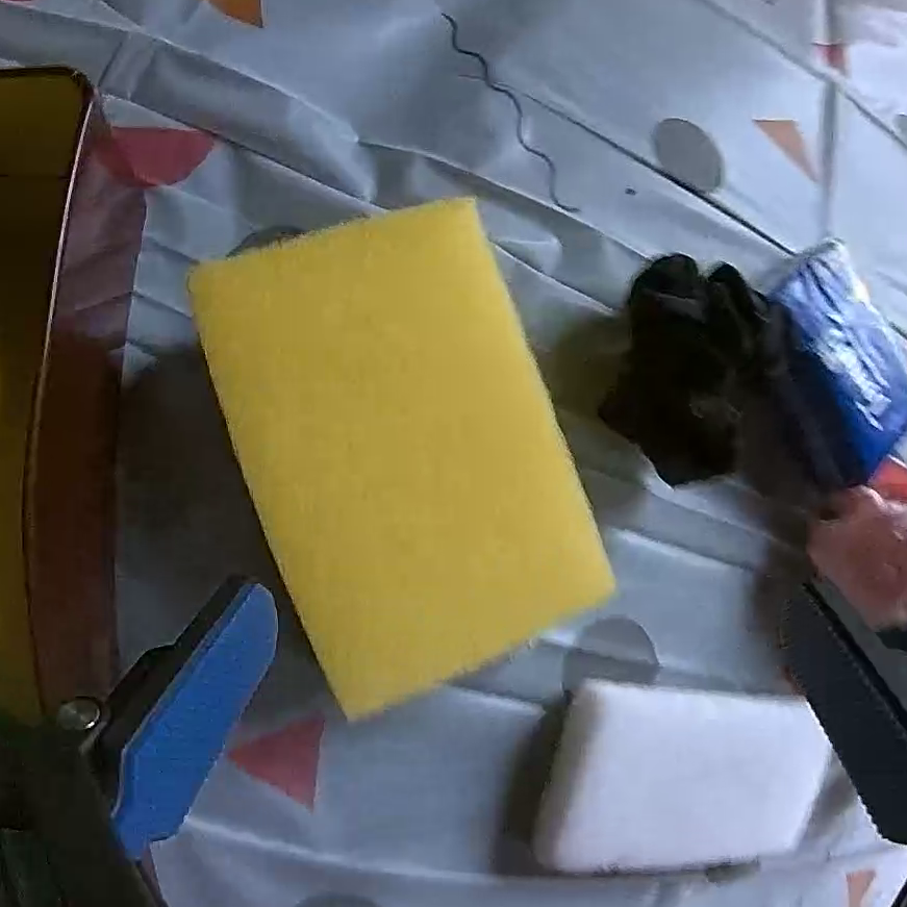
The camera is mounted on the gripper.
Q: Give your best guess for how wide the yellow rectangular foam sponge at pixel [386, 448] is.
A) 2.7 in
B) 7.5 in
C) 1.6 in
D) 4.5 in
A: A)
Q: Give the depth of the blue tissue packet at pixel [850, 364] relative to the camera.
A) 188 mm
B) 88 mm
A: A)
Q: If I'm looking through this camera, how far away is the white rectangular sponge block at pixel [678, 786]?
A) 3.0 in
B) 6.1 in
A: B)
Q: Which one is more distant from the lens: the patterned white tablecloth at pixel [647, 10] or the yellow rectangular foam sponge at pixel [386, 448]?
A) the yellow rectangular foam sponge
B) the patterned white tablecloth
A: B)
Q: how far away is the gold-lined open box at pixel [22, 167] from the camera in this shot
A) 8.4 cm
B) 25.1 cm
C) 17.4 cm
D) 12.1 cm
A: D)
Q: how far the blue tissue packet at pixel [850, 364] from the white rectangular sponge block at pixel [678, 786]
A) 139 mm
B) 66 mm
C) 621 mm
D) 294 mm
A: A)
